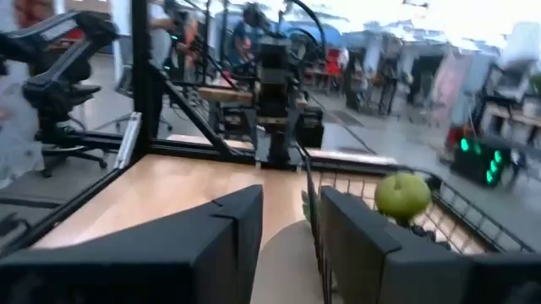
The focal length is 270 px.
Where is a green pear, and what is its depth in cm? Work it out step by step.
Location: (402, 195)
Opposite edges: (387, 176), (415, 214)
Span in the image = √((415 - 387)² + (214 - 176)²) = 47 px
Actual span ≈ 6.8 cm
Depth = focal length × actual span / span in the image = 270 × 6.8 / 47 = 39.1 cm
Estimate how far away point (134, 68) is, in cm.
63.4
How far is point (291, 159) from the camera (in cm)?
69.8
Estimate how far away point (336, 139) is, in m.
3.17
